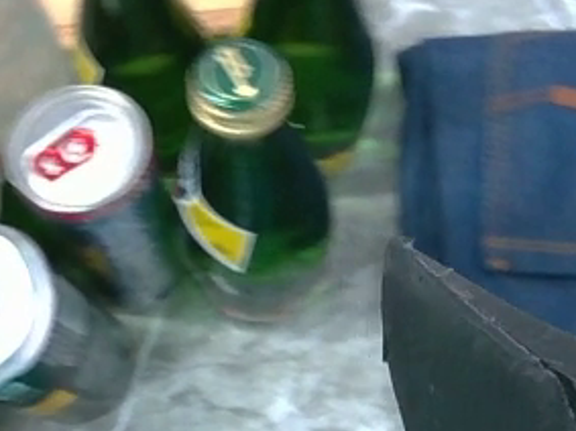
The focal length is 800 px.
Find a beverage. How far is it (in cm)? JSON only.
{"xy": [139, 37], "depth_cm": 31.3}
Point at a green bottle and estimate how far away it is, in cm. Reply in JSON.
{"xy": [251, 186], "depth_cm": 27.5}
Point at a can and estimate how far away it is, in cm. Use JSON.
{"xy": [80, 151], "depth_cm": 29.0}
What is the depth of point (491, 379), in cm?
9.6
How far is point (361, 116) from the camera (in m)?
0.364
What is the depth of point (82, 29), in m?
0.322
